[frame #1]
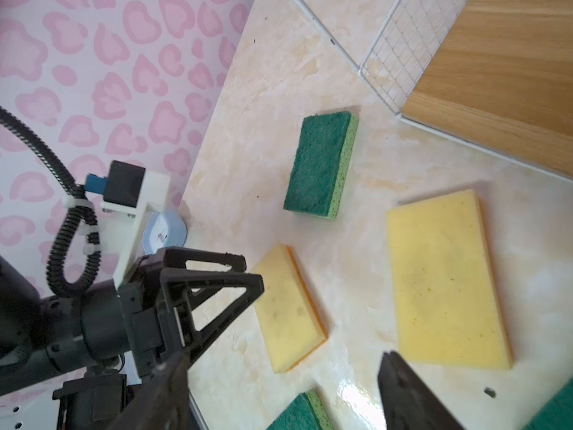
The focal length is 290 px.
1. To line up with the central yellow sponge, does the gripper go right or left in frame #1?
Right.
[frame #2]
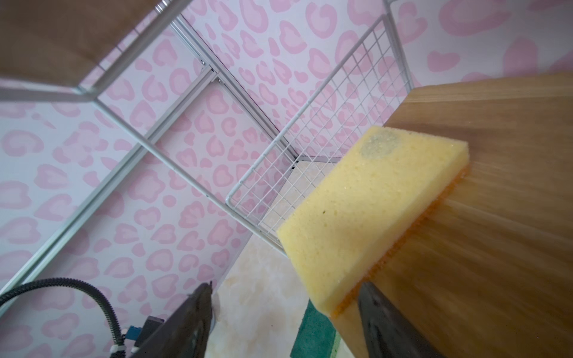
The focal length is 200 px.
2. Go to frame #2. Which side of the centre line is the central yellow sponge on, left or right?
Right.
